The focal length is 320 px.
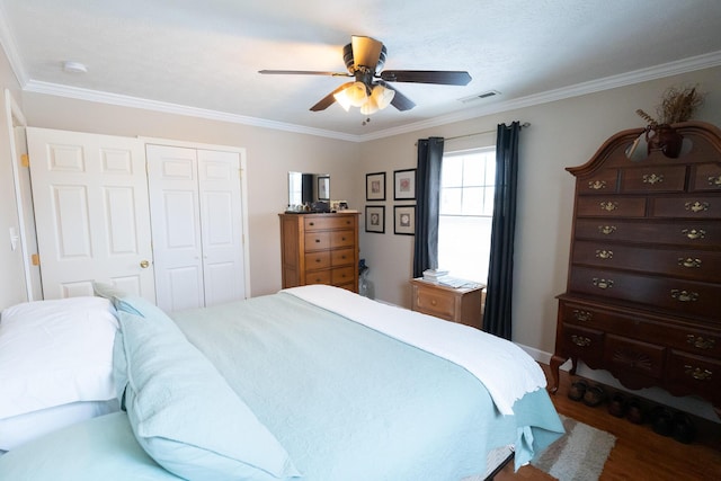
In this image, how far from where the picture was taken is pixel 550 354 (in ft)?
9.70

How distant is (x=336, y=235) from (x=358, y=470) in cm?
307

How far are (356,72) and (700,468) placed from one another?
2.99 metres

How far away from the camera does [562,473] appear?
1.79 metres

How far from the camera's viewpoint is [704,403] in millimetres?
2223

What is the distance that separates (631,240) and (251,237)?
352cm

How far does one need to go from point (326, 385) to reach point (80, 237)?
2.76m

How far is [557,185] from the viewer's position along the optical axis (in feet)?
9.36

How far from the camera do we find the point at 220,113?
3.41 m

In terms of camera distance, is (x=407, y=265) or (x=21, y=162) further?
(x=407, y=265)

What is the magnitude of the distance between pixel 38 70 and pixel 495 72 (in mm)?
3364

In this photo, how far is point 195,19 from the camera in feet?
5.67

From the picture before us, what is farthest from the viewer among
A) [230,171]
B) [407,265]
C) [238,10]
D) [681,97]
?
[407,265]

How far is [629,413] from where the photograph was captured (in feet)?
7.32

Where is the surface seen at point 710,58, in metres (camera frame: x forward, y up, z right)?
(2.11, 1.20, 2.30)

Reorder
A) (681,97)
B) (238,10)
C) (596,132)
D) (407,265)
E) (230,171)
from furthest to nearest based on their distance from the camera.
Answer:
1. (407,265)
2. (230,171)
3. (596,132)
4. (681,97)
5. (238,10)

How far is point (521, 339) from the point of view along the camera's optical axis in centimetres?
316

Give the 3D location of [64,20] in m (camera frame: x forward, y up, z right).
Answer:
(1.73, 1.19, -1.60)

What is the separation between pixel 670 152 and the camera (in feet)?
6.58

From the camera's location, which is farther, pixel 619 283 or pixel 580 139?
pixel 580 139

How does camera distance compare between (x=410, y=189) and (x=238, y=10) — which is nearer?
(x=238, y=10)

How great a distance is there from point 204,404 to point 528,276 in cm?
300

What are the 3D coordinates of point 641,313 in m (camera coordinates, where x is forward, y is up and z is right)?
(2.07, -0.47, 1.82)
